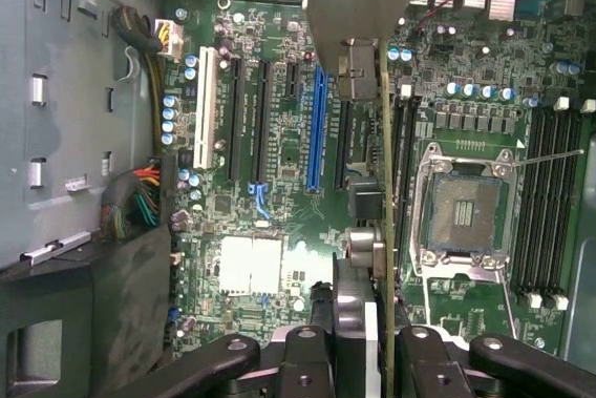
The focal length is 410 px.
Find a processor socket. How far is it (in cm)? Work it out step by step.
Position in the image: (462, 214)
Opposite edges: (455, 274), (467, 157)
Size in pixels = sqrt((467 - 455)^2 + (274 - 157)^2) = 118 px
Actual size: about 8.8 cm
Distance from the camera = focal length * actual size / size in pixels = 410 * 8.8 / 118 = 30.6 cm
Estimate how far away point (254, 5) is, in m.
0.300
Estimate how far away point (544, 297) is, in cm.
31.1
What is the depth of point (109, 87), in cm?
24.7
